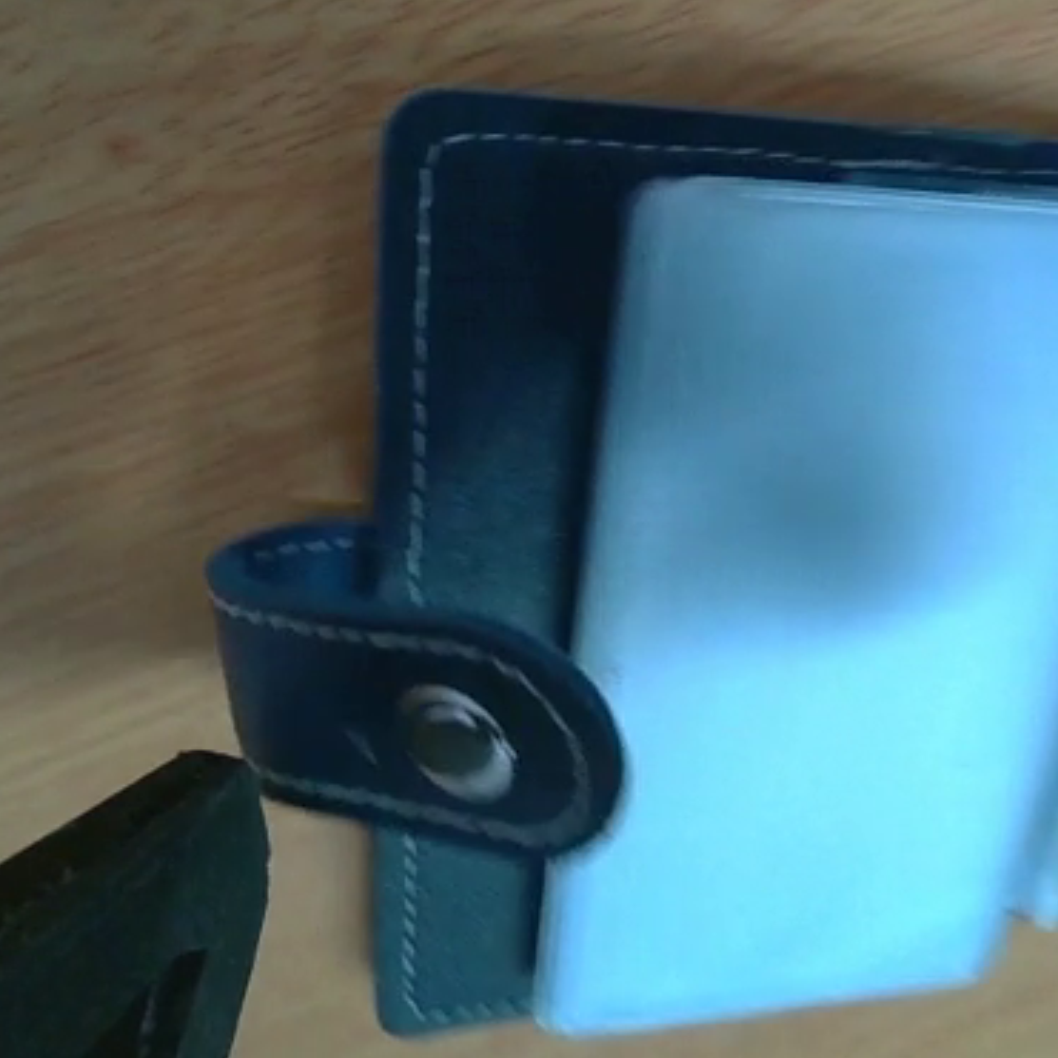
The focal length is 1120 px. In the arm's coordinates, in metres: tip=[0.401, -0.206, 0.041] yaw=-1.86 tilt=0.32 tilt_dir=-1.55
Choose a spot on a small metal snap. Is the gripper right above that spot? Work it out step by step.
Small metal snap: pixel (457, 745)
Going straight down, the gripper lands at: (625, 723)
Gap right in the image: about -0.017 m
Gap up in the image: about 0.011 m
Image right, in the arm's axes = (cos(yaw), sin(yaw)) = (cos(-1.86), sin(-1.86)) = (-0.285, -0.958)
Image up, in the arm's axes = (-sin(yaw), cos(yaw)) = (0.958, -0.285)
Move = gap right * image right + gap up * image up = -0.017 * (-0.285, -0.958) + 0.011 * (0.958, -0.285) = (0.015, 0.013) m
New position = tip + move = (0.401, -0.206) + (0.015, 0.013) = (0.416, -0.193) m
Distance to move = sqrt(0.015^2 + 0.013^2) = 0.01985 m
Lined up (within 0.02 m)? 0.01985 < 0.02, so yes
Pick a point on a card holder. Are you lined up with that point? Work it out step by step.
Card holder: pixel (509, 189)
Going straight down, the gripper lands at: (625, 723)
Gap right in the image: about -0.008 m
Gap up in the image: about 0.051 m
Image right, in the arm's axes = (cos(yaw), sin(yaw)) = (cos(-1.86), sin(-1.86)) = (-0.285, -0.958)
Image up, in the arm's axes = (-sin(yaw), cos(yaw)) = (0.958, -0.285)
Move = gap right * image right + gap up * image up = -0.008 * (-0.285, -0.958) + 0.051 * (0.958, -0.285) = (0.051, -0.007) m
New position = tip + move = (0.401, -0.206) + (0.051, -0.007) = (0.452, -0.213) m
Distance to move = sqrt(0.051^2 + (-0.007)^2) = 0.051 m
Lined up (within 0.02 m)? 0.051 >= 0.02, so no
